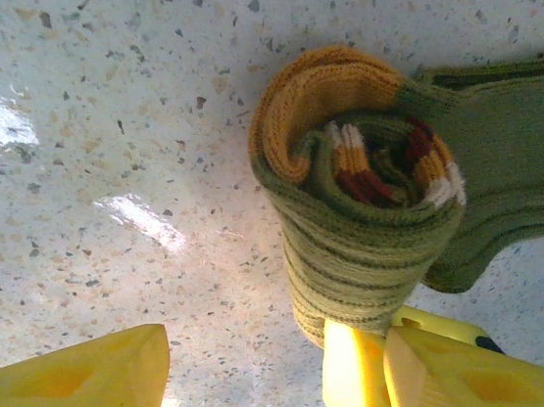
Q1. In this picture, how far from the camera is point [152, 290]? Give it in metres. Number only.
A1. 0.131

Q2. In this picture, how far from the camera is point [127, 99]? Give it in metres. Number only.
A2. 0.092

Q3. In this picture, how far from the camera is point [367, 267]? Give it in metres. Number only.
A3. 0.092

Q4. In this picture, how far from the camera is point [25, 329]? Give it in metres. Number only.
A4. 0.123

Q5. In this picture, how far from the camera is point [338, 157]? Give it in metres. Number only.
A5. 0.095

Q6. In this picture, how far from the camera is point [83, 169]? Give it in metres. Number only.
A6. 0.098

